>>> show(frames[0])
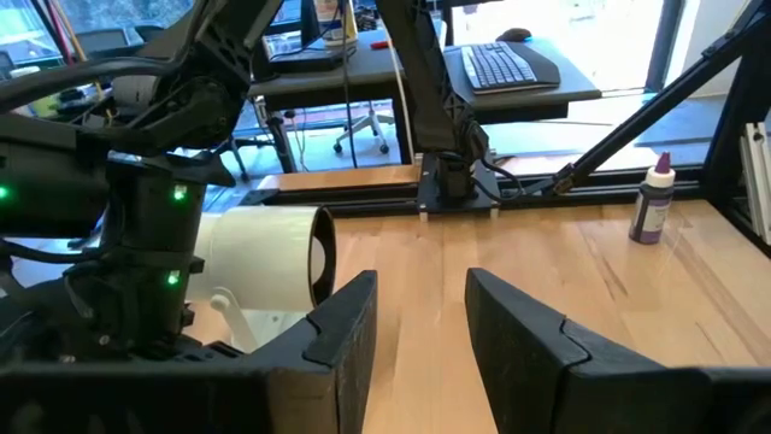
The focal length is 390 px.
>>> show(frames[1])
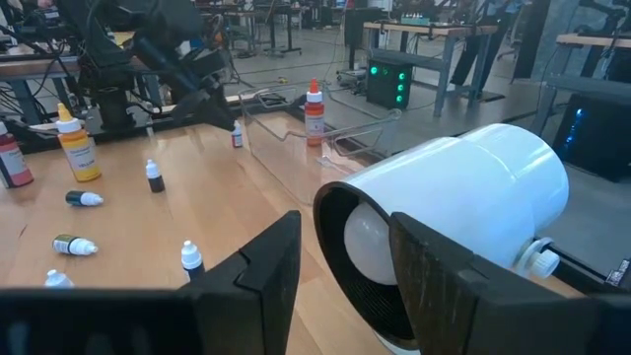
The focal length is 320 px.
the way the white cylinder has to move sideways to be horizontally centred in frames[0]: right.
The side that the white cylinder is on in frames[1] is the right.
